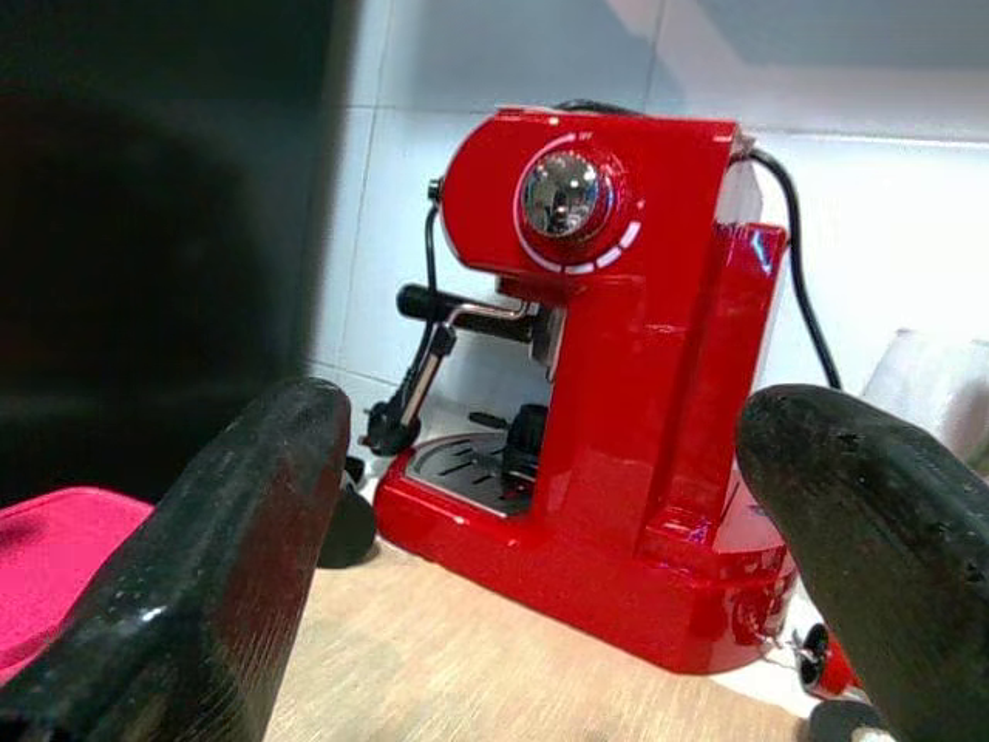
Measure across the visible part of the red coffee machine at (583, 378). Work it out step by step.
Real size ≈ 27.7 cm
Edges: (583, 113), (583, 629)
Apparent size = 629 − 113 = 516 px
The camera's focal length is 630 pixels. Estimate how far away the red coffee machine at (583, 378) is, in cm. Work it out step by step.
Distance from the camera = focal length × real size ÷ apparent size = 630 × 27.7 ÷ 516 = 33.8 cm
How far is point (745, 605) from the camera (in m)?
0.329
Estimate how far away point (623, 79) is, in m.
0.505
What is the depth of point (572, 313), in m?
0.343
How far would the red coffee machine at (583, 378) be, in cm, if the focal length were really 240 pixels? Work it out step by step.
Distance from the camera = focal length × real size ÷ apparent size = 240 × 27.7 ÷ 516 = 12.9 cm
